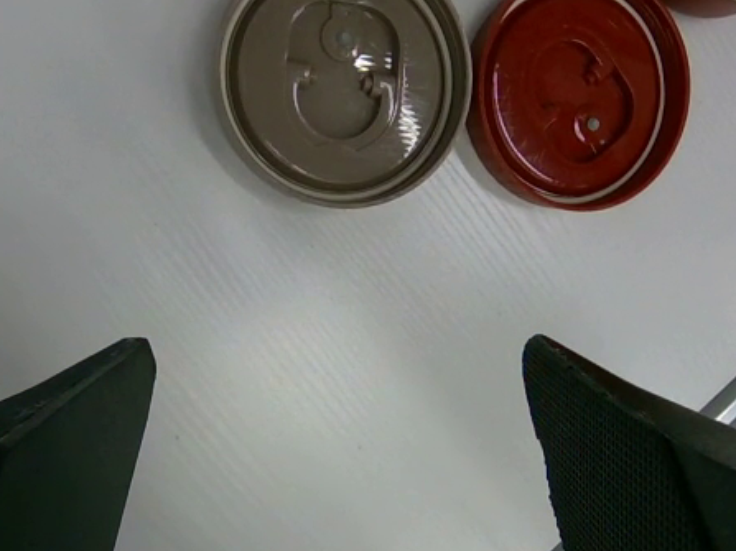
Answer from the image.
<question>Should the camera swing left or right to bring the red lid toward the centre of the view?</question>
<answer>Right</answer>
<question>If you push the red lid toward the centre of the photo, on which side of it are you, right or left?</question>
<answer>Right</answer>
